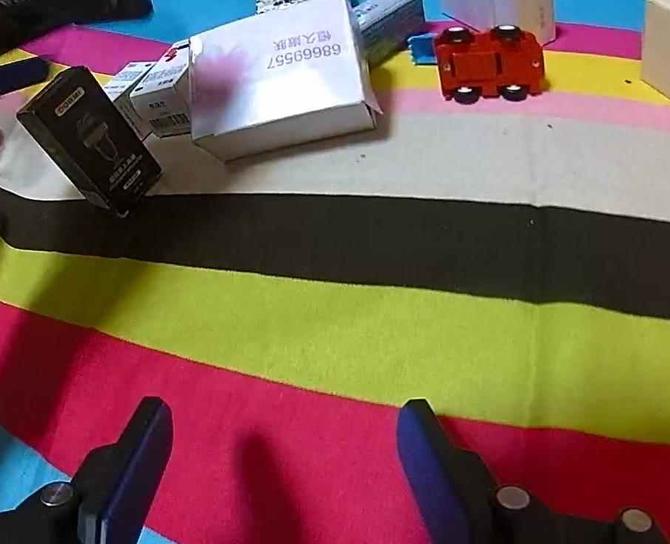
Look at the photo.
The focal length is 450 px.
Question: How far apart are the black box at <90, 141> and the surface at <659, 185> in real space, point to point?
Answer: 27.3 cm or so.

Question: Could you check which is nearer to the camera, the surface at <657, 303> or the large white flat box at <281, 82>?
Answer: The surface at <657, 303> is closer.

Question: I'd like to know the distance between the red toy car at <493, 60> and the large white flat box at <281, 82>.
Answer: Close to 10.2 cm.

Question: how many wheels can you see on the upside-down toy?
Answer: Four wheels.

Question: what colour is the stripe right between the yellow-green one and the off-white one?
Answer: Black or very dark grey.

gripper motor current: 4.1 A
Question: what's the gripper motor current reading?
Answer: The gripper motor current reads 4.1 A.

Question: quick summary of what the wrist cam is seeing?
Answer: A gripper's two jaws over a colourful striped cloth, with several small boxes and an overturned toy vehicle toward the back.

